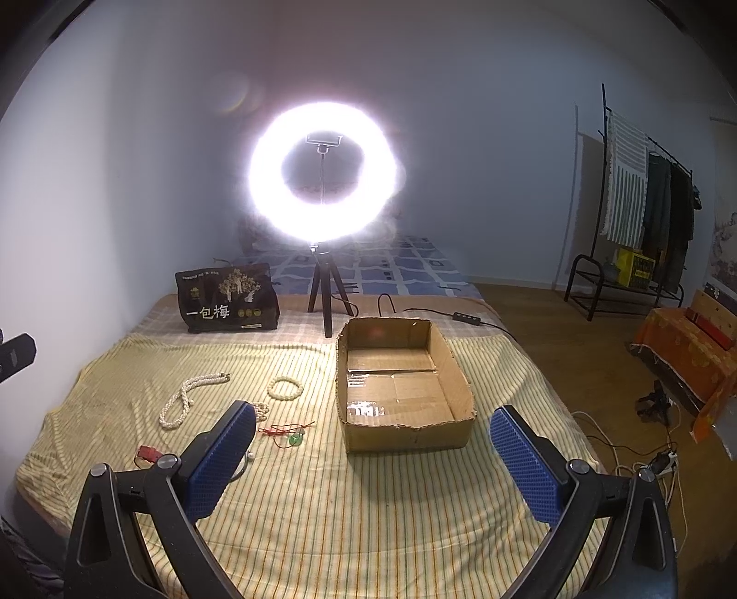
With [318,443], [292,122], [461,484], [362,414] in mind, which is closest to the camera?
[461,484]

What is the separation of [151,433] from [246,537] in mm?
232

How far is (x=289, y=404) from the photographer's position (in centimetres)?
40.6

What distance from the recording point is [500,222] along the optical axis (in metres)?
1.777

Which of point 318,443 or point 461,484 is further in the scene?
point 318,443

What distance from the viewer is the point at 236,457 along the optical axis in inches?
3.26

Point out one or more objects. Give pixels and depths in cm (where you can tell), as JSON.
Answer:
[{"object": "open cardboard box", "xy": [406, 392], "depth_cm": 43.7}, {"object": "clothes rack", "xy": [645, 208]}]

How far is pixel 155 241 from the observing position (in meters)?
0.642

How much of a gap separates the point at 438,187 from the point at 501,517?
1.816m

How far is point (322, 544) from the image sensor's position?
0.725 feet

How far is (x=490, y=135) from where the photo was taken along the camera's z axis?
1475 millimetres

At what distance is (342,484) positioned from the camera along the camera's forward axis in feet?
0.965

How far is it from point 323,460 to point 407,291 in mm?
641

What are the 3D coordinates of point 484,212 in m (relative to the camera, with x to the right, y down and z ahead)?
(0.786, -0.741, 1.741)

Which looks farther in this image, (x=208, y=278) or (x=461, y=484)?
(x=208, y=278)

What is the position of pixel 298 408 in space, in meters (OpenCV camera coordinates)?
(-0.107, 0.131, 0.400)

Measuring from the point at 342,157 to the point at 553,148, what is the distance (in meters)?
1.959

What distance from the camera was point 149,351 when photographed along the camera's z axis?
1.580 feet
